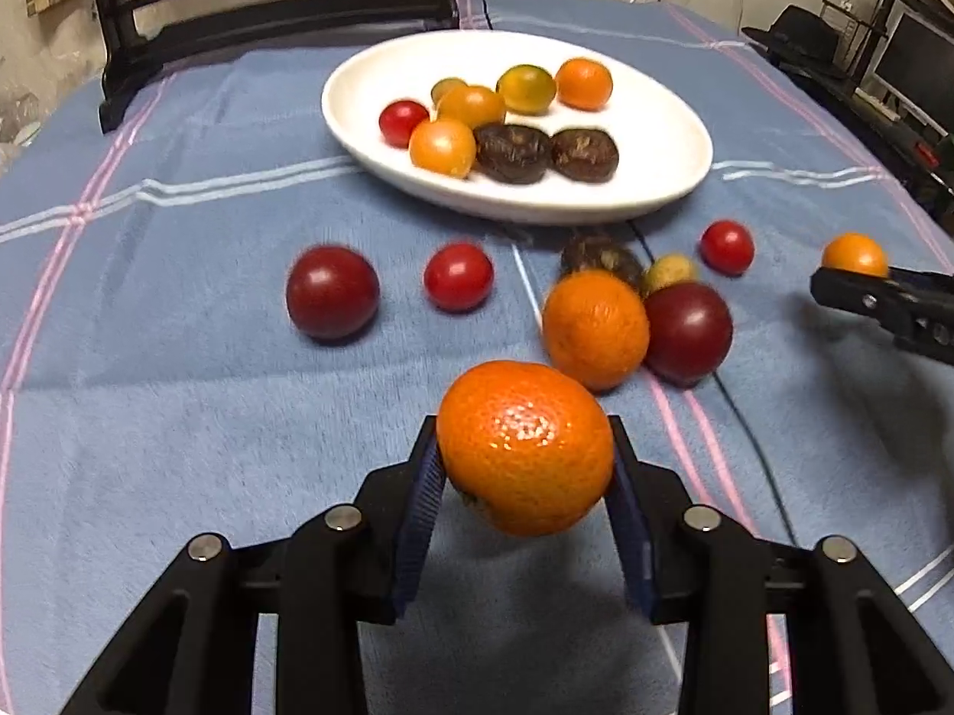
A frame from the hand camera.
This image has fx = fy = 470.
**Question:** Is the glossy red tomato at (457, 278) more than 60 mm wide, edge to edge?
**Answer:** No

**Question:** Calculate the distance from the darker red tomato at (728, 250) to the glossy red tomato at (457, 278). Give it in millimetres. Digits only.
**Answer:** 146

